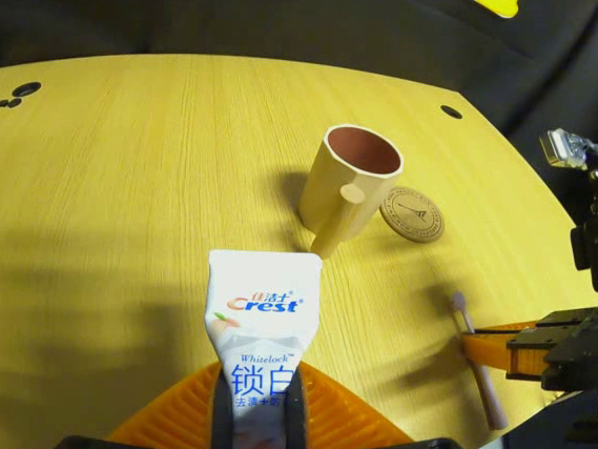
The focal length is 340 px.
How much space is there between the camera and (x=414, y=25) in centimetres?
53.0

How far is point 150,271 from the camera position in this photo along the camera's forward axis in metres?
0.275

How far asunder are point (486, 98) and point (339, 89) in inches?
17.97

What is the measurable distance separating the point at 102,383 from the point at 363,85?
680 mm

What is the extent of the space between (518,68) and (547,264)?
0.587m

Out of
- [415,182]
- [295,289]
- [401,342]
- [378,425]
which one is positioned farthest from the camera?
[415,182]

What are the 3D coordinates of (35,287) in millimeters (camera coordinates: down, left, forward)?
(66, 234, 229)

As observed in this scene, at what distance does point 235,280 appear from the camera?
0.447 ft

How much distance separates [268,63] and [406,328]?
0.568m

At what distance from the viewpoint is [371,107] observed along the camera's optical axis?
1.842ft

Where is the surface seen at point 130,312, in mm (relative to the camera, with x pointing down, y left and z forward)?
(85, 138, 246)

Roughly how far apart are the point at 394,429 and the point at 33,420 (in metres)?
0.266

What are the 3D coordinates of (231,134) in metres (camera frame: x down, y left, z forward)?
(-0.136, 0.087, 0.423)

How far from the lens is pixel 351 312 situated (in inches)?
11.96

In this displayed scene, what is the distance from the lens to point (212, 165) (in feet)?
1.240

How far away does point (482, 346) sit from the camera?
0.886ft

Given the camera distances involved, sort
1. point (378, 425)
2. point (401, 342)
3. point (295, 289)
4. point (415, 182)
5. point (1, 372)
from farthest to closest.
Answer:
point (415, 182)
point (401, 342)
point (1, 372)
point (295, 289)
point (378, 425)

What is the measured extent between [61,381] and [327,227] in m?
0.268

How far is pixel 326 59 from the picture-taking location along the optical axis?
0.600 meters

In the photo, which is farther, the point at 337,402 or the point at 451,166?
the point at 451,166

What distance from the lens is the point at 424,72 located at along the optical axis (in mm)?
652

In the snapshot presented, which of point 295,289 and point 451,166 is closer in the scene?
point 295,289

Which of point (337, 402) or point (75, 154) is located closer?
point (337, 402)
